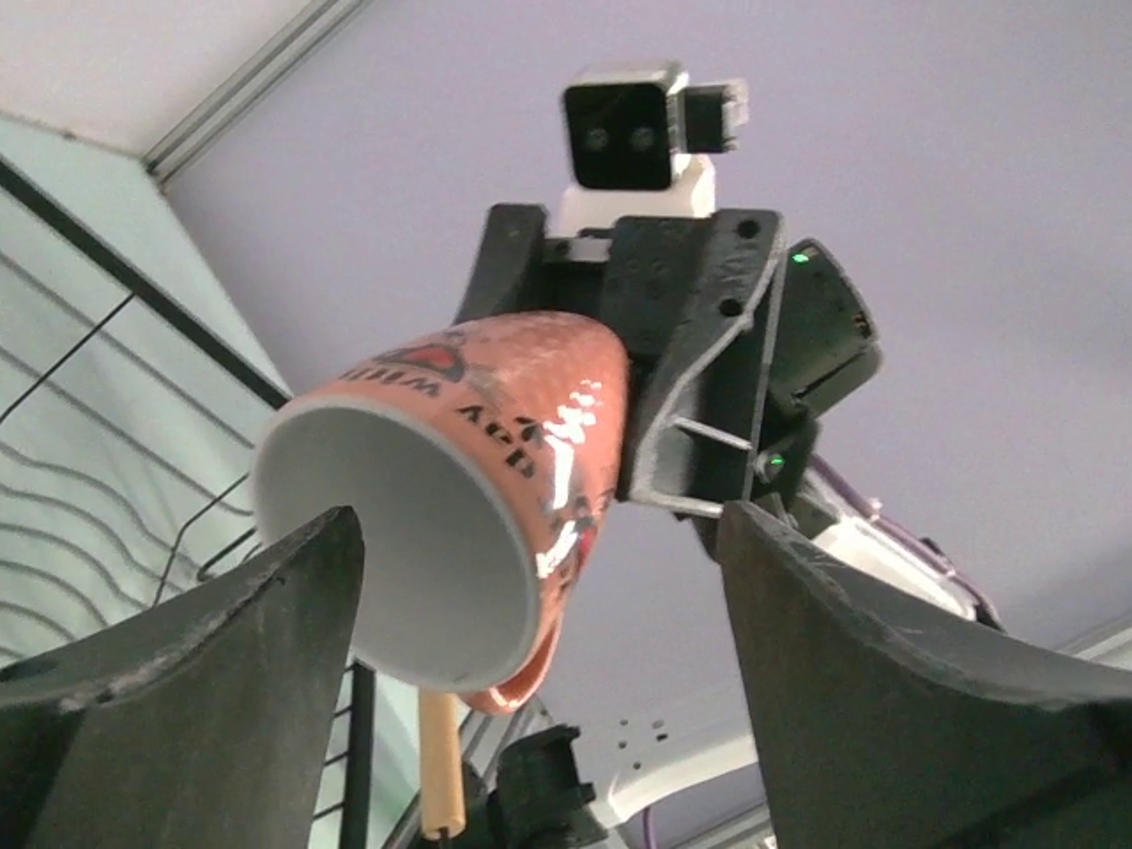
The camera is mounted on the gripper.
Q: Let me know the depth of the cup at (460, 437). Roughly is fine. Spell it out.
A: Five inches.
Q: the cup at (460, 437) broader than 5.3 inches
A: No.
